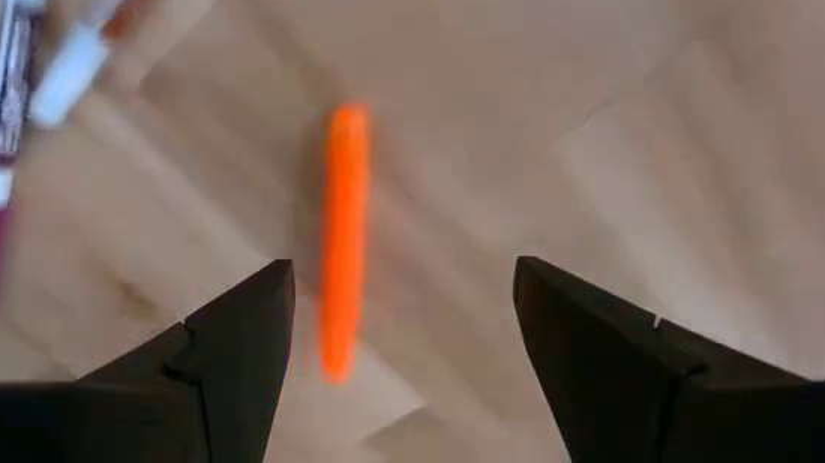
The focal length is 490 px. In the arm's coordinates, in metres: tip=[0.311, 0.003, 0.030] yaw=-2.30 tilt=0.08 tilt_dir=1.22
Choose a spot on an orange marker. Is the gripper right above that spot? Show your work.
Orange marker: pixel (347, 150)
Where the gripper would land: (408, 192)
Error right in the image ≈ -0.018 m
Error up in the image ≈ 0.017 m
Image right, in the arm's axes = (cos(yaw), sin(yaw)) = (cos(-2.30), sin(-2.30)) = (-0.666, -0.746)
Image up, in the arm's axes = (-sin(yaw), cos(yaw)) = (0.746, -0.666)
Move = error right × image right + error up × image up = -0.018 × (-0.666, -0.746) + 0.017 × (0.746, -0.666) = (0.025, 0.002) m
Target = tip + move = (0.311, 0.003) + (0.025, 0.002) = (0.336, 0.005) m
Length of the move = √(0.025² + 0.002²) = 0.025 m
Lined up (within 0.02 m)? 0.025 ≥ 0.02, so no
